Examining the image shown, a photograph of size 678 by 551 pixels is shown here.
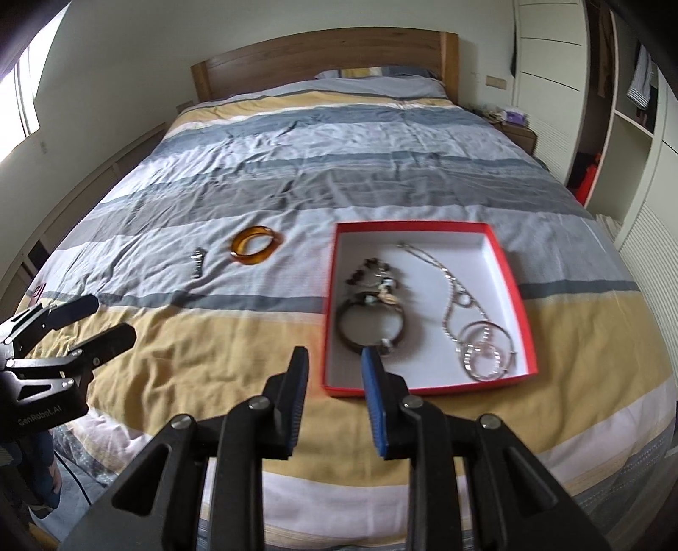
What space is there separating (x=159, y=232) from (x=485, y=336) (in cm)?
59.2

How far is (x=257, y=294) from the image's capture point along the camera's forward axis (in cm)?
31.6

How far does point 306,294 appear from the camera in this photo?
30.7 centimetres

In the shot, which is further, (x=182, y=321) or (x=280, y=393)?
(x=182, y=321)

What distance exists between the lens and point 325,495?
0.163m

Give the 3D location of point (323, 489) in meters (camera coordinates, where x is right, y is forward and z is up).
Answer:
(-0.009, 0.167, -0.169)

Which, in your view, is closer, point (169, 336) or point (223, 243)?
point (169, 336)

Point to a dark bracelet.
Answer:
(368, 335)

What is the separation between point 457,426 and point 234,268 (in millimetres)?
343

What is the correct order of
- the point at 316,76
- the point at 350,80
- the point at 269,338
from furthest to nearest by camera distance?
1. the point at 316,76
2. the point at 350,80
3. the point at 269,338

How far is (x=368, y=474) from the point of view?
175 mm

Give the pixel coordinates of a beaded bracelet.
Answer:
(373,278)

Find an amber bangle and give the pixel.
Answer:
(255, 250)

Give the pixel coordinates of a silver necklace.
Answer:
[470, 326]

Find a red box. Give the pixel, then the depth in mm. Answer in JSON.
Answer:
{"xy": [424, 227], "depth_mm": 315}

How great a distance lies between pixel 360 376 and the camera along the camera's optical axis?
23.9 centimetres

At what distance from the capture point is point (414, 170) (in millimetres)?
494

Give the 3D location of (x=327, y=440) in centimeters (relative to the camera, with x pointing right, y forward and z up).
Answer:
(-0.7, 19.8, -13.5)

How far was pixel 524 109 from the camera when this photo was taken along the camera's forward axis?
3.737 ft

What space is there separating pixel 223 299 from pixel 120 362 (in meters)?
0.180

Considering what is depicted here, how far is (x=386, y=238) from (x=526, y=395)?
0.256 meters

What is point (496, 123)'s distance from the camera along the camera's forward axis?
45.31 inches

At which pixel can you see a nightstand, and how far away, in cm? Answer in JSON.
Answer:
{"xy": [515, 127], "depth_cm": 111.9}
